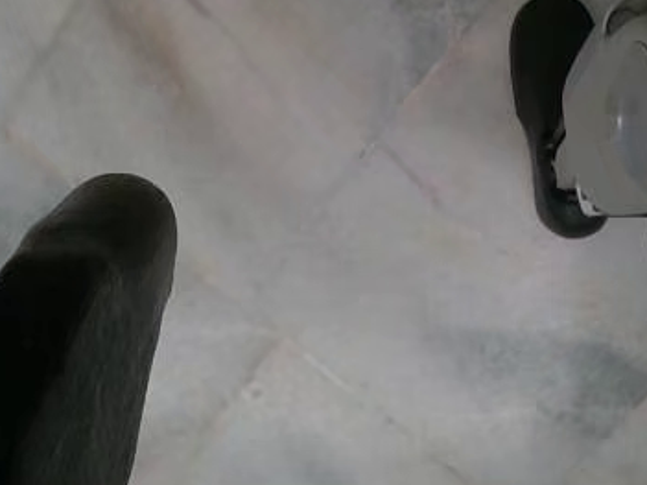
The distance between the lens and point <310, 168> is 62.1cm.
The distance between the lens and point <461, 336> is 63.5cm.
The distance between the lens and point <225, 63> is 61.0cm.
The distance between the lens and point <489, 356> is 63.5cm.
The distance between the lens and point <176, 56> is 61.6cm.
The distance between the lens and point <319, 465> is 68.7cm.
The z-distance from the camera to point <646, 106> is 23.7cm.
